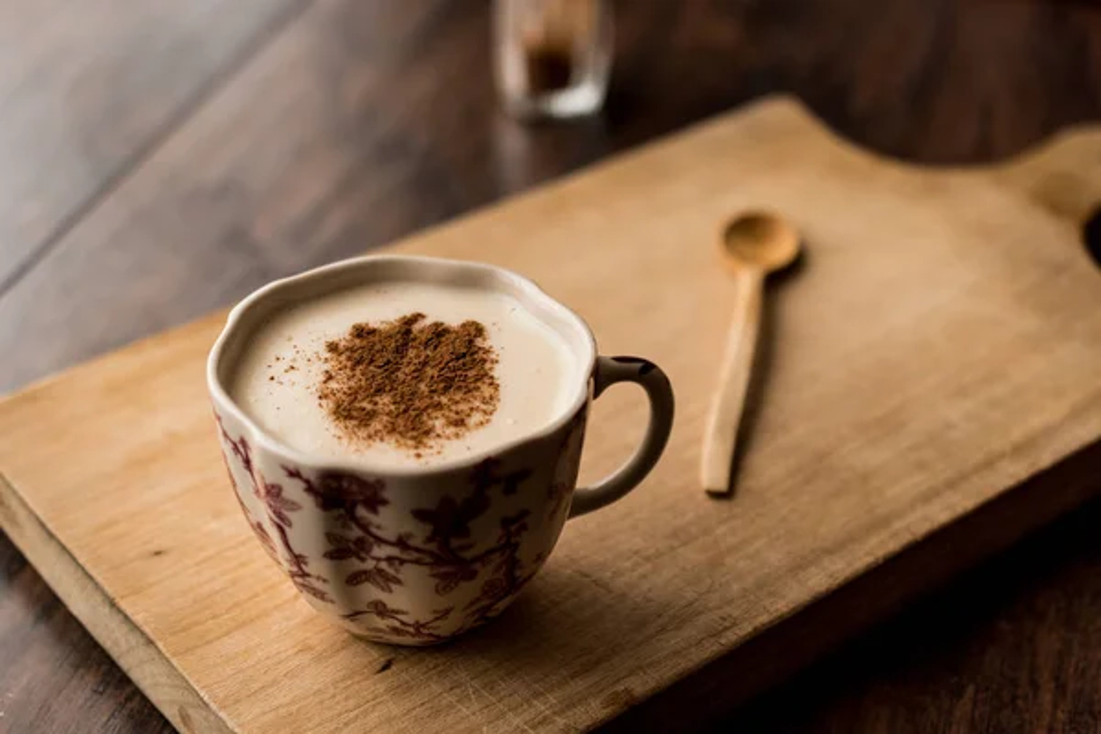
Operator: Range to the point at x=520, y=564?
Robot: 19.9 in
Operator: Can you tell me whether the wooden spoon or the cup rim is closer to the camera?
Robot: the cup rim
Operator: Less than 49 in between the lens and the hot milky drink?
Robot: yes
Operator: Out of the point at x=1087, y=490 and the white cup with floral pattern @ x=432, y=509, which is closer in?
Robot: the white cup with floral pattern @ x=432, y=509
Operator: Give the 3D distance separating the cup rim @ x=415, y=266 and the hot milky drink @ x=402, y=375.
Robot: 1.7 in
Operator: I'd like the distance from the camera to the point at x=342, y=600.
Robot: 19.8 in
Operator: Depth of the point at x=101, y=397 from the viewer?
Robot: 23.6 in
